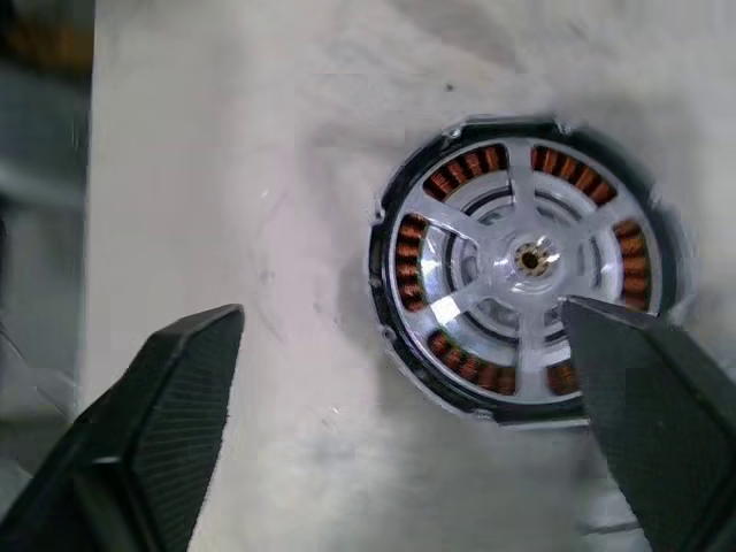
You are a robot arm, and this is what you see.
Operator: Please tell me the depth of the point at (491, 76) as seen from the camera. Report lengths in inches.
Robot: 6.8 in
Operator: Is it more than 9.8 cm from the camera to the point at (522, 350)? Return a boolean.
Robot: True
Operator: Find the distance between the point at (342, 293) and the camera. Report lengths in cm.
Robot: 16.4 cm
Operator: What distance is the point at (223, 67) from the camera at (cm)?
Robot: 17.7 cm
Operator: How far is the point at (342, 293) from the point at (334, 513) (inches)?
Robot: 3.0 in
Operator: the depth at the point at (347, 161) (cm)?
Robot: 17.1 cm
